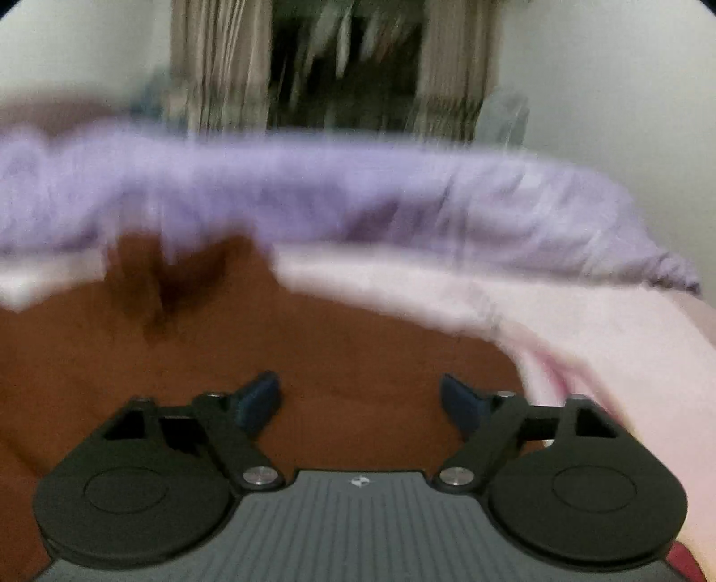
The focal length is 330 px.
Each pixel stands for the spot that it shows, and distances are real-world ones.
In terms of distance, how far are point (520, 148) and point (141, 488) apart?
2.564 metres

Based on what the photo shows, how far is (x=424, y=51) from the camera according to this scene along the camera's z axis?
6.258 feet

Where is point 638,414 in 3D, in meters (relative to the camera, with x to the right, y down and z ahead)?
(0.205, 0.084, 0.178)

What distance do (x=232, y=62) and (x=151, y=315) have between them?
2410mm

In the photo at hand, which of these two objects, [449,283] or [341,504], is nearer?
[341,504]

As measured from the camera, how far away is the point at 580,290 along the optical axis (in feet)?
1.124

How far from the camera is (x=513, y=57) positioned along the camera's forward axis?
1.839 meters

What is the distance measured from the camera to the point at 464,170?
1.781ft

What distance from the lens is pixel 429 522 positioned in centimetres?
4.5

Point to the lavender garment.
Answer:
(313,193)

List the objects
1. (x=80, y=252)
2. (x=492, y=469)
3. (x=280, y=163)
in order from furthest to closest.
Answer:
(x=280, y=163) > (x=80, y=252) > (x=492, y=469)

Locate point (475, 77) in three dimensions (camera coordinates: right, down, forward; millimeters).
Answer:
(839, -1673, 2000)

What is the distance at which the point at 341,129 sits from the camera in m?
3.079

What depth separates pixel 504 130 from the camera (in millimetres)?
1984

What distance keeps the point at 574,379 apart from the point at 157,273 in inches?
12.77

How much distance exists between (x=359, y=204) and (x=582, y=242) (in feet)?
0.985

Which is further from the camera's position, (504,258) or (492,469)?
(504,258)

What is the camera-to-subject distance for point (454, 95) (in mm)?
2053
